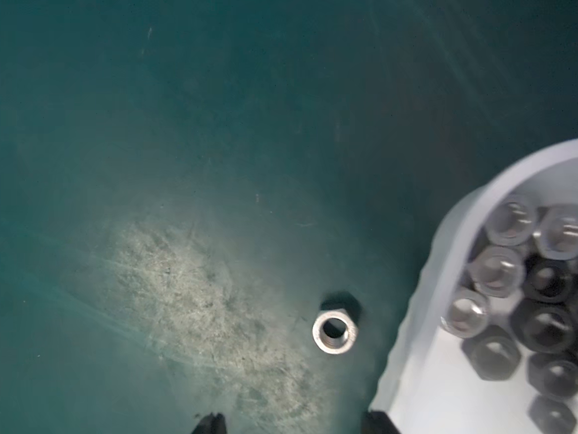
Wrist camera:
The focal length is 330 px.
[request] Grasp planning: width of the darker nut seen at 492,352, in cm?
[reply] Probably around 2.5 cm.
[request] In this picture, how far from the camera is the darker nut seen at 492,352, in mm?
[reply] That's 177 mm.
